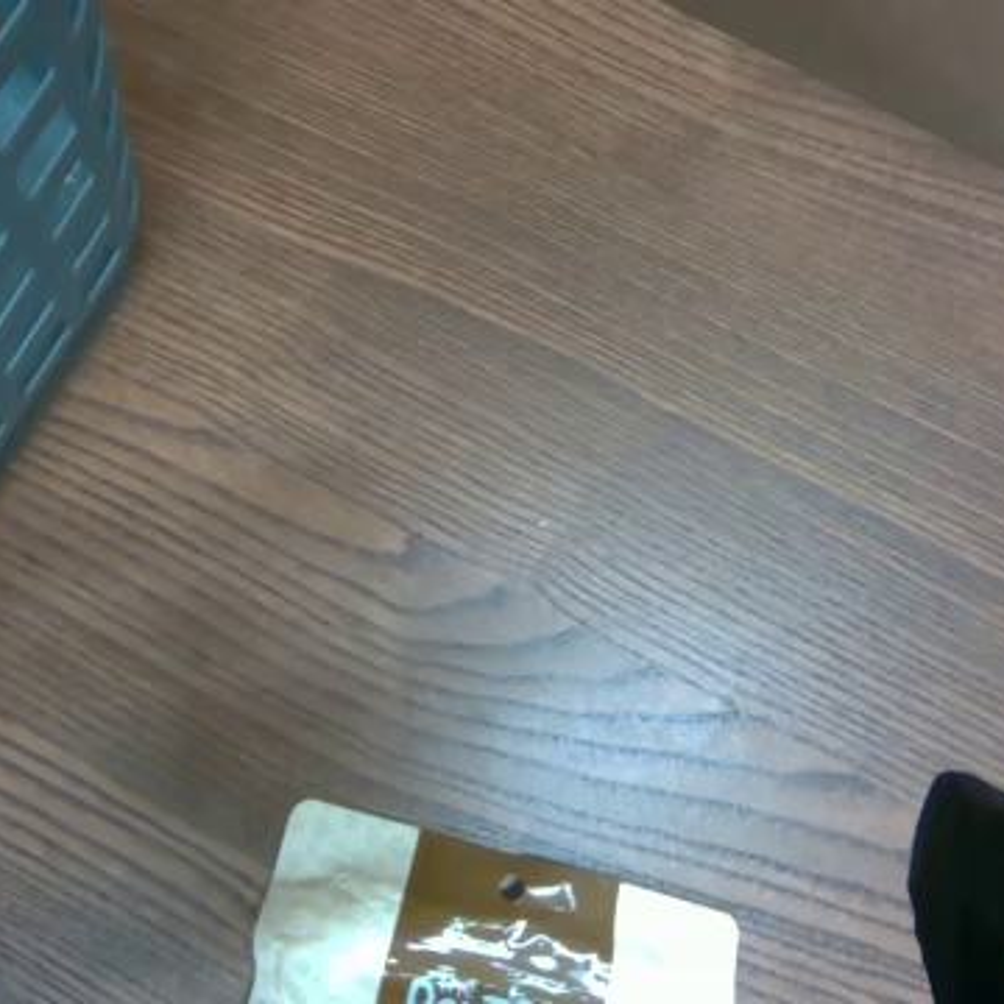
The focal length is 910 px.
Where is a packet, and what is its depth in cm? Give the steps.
Pixel: (414, 918)
Opposite edges: (266, 902), (684, 902)
Size in the image = 684 - 266 = 418 px
True size ≈ 14.0 cm
Depth = focal length · true size / size in the image = 910 · 14.0 / 418 = 30.5 cm
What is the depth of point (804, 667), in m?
0.327
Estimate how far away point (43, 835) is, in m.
0.301
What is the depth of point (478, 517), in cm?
33.2
